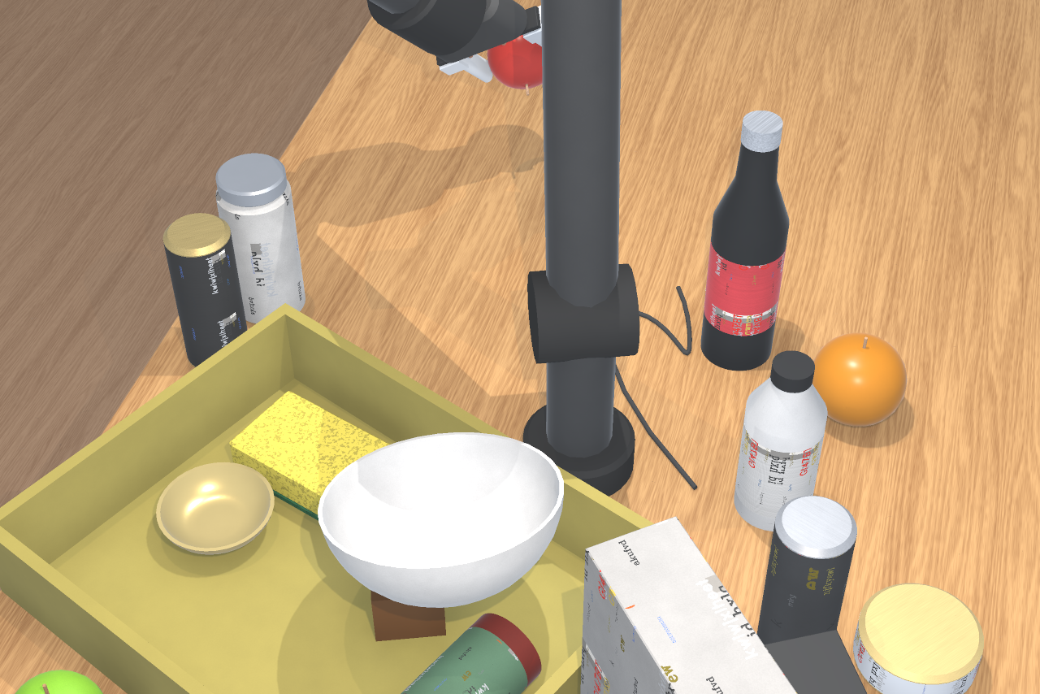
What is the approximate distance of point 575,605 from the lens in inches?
44.89

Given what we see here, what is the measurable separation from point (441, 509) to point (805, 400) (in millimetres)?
271

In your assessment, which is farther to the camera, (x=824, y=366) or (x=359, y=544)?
(x=824, y=366)

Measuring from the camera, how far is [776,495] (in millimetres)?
1165

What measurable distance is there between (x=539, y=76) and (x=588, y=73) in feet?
1.308

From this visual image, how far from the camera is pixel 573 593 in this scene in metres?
1.148

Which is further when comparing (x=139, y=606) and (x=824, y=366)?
(x=824, y=366)

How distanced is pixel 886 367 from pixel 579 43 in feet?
1.314

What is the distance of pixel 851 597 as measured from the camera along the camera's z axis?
114.7 cm

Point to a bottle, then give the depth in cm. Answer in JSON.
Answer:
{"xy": [780, 440], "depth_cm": 112.6}

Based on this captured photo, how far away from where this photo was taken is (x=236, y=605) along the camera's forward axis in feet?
3.748

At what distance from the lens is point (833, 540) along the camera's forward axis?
3.326 ft

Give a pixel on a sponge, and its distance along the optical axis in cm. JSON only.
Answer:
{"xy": [301, 449], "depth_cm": 120.5}

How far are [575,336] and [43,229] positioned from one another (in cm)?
170.0

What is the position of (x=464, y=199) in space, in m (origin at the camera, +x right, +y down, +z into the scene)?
(-0.053, -0.139, 1.491)

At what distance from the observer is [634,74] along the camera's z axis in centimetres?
164.2

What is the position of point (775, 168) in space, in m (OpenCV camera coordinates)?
(0.194, -0.136, 1.202)

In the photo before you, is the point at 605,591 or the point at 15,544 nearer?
the point at 605,591

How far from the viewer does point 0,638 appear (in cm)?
112.6
